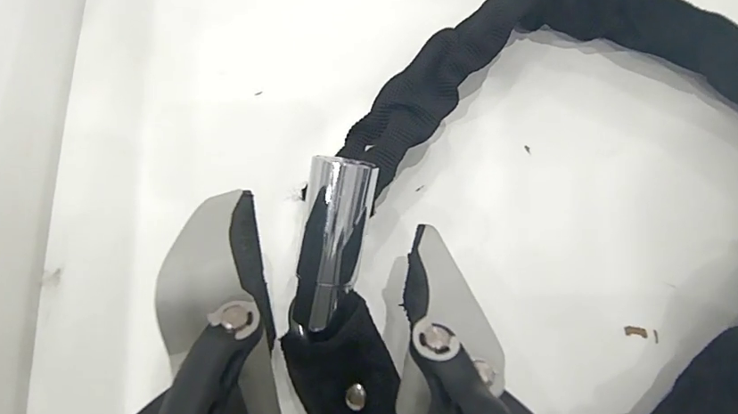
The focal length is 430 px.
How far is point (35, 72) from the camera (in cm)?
15.5
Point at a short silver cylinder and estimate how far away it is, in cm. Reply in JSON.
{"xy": [347, 183], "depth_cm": 11.3}
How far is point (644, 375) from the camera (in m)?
0.136
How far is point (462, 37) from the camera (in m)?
0.163
